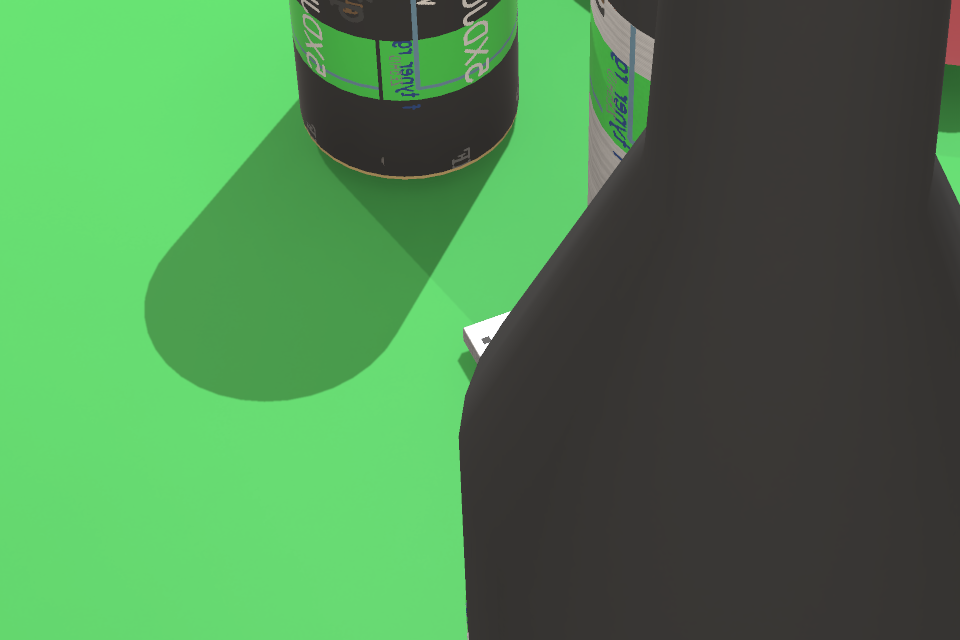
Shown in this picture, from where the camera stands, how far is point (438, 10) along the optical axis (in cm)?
56.6

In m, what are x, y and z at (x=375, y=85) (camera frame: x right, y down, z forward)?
(-0.024, -0.053, 0.582)

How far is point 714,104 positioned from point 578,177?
34.8 centimetres

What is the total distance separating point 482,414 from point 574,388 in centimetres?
2.5

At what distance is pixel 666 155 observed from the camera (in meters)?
0.27

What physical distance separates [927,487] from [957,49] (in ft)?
1.11

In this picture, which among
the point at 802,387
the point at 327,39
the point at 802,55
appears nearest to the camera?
the point at 802,55

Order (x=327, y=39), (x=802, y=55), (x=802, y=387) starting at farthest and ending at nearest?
(x=327, y=39), (x=802, y=387), (x=802, y=55)

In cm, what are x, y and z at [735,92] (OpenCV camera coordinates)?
(2.6, -2.3, 25.8)

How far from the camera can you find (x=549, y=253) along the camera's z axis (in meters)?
0.59

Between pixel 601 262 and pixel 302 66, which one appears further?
pixel 302 66

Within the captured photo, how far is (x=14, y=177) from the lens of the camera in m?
0.61

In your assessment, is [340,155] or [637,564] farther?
[340,155]

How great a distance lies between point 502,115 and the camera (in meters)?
0.61

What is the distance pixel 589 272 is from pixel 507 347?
26 mm

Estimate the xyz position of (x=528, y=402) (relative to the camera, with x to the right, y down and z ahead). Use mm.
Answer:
(6, 10, 304)

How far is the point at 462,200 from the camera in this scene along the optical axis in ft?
1.99

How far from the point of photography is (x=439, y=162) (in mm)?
602

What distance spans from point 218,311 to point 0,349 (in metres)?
0.05

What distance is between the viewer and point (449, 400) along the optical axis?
566mm

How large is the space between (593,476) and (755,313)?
0.03 meters

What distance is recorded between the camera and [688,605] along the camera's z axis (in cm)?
29.4

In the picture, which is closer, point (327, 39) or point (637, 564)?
point (637, 564)
